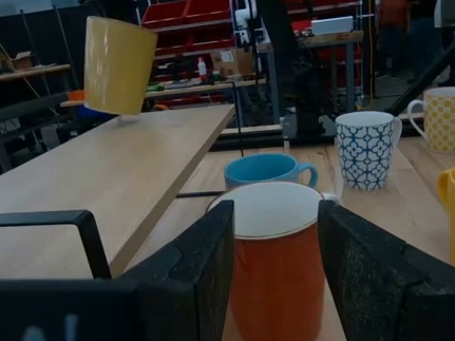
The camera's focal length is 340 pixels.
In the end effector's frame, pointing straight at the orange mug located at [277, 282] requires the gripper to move down.
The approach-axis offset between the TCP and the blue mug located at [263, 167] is 31.3 centimetres.
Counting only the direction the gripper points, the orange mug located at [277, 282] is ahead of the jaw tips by 9.4 centimetres.
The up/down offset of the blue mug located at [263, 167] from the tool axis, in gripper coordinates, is 10.3 centimetres down.
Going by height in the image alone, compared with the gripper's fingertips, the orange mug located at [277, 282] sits lower.
